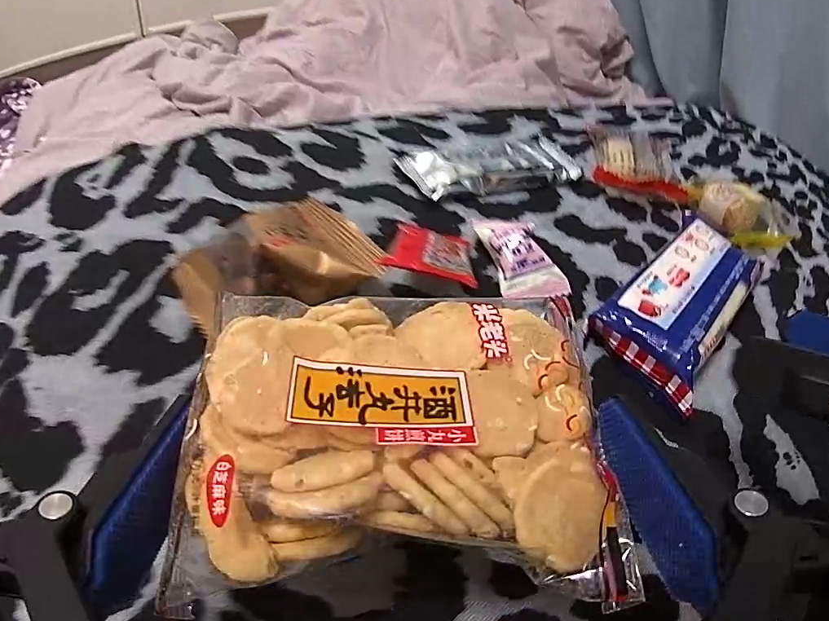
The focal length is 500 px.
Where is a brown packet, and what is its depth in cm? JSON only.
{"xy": [302, 252], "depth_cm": 18.0}
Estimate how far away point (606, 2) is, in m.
0.803
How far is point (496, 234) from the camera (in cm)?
21.9
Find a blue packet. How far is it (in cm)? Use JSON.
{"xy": [669, 318], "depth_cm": 17.5}
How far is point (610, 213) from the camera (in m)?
0.255
